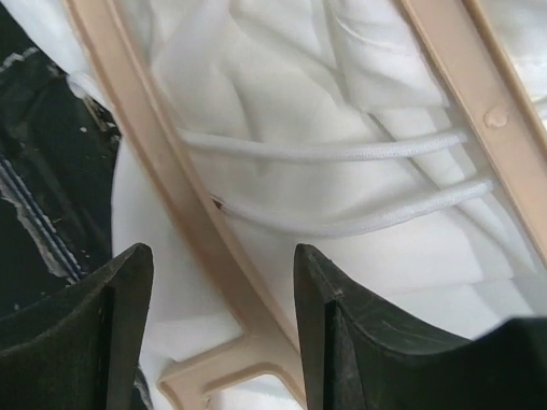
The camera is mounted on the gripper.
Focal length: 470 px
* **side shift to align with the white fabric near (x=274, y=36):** 16 millimeters right
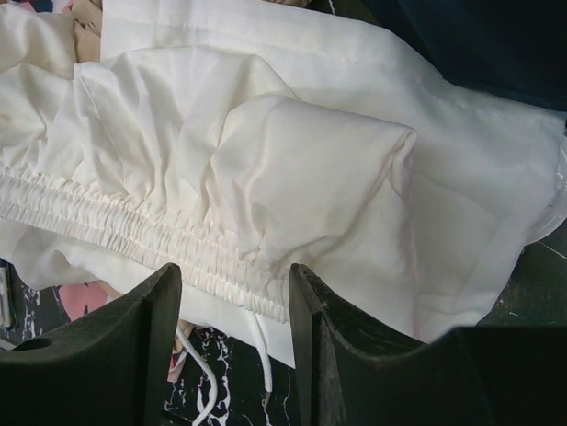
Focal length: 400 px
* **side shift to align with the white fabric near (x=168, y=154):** 43 millimeters left
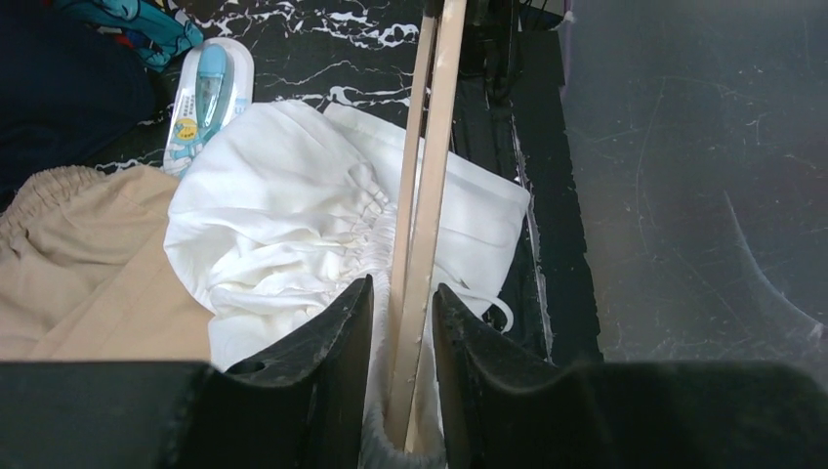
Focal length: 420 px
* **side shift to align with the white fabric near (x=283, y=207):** 76 millimeters left
